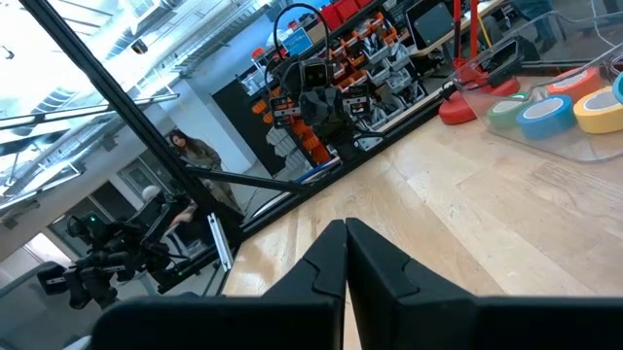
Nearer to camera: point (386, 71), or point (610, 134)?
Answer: point (610, 134)
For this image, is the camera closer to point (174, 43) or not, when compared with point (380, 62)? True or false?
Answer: false
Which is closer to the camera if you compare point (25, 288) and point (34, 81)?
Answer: point (25, 288)
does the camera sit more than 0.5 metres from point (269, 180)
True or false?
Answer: true
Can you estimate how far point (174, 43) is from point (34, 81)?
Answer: 1.72 metres
